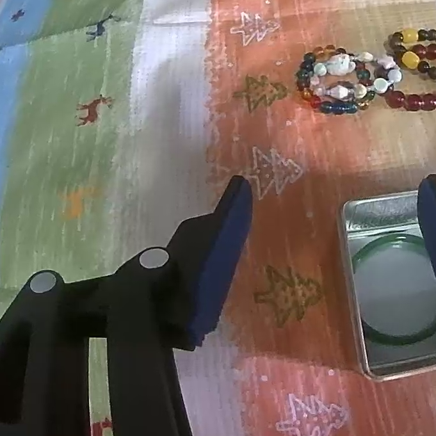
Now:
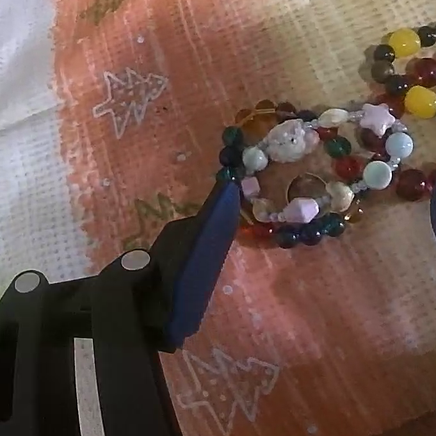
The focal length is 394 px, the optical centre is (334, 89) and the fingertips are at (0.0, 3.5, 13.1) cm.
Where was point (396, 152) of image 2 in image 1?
[392, 77]
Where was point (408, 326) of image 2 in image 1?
[379, 166]
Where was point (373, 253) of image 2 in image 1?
[369, 124]
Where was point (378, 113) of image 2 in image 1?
[387, 59]
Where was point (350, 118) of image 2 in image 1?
[373, 59]
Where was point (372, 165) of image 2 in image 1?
[378, 79]
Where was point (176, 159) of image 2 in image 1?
[275, 62]
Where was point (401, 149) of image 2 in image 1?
[395, 77]
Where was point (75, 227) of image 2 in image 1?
[205, 81]
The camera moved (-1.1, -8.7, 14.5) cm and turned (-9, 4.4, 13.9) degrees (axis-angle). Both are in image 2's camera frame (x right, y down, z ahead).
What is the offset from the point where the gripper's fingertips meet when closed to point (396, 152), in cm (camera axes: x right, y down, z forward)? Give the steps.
In image 1: (392, 77)
Lens distortion: small
Without the rotation = (392, 77) rotated by (9, -4.4, -13.9) degrees = (350, 5)
Shift in y = 5 − 152 = -147 px
Pixels from centre = 5 − 89 = -84 px
Depth = (focal length × move down − pixels from centre × move ahead) ÷ shift = (394 × (-8.7) − (-84) × 14.5) ÷ (-147) = (-3427.8 − (-1218)) ÷ (-147) = -2209.8 ÷ (-147) = 15.0 cm
Right of the camera = (x − centre x) × depth ÷ focal length = (396 − 334) × 15.0 ÷ 394 = 2.4 cm
Down from the camera = (y − centre y) × depth ÷ focal length = (152 − 89) × 15.0 ÷ 394 = 2.4 cm
Offset = (right, down, depth) − fingertips = (2.4, 2.4, 15.0) − (0.0, 3.5, 13.1) = (2.4, -1.1, 1.9) cm
If I closed now, would that point be between the fingertips? no
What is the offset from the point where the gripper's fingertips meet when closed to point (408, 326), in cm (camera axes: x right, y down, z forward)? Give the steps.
In image 1: (379, 166)
Lens distortion: too large to triangulate
Estimated depth ≈ 13.1 cm
Right of the camera ≈ 2.9 cm
Down from the camera ≈ 9.2 cm
Offset = (right, down, depth) − fingertips = (2.9, 9.2, 13.1) − (0.0, 3.5, 13.1) = (2.9, 5.7, 0.0) cm
If I closed now, would that point be between the fingertips? no
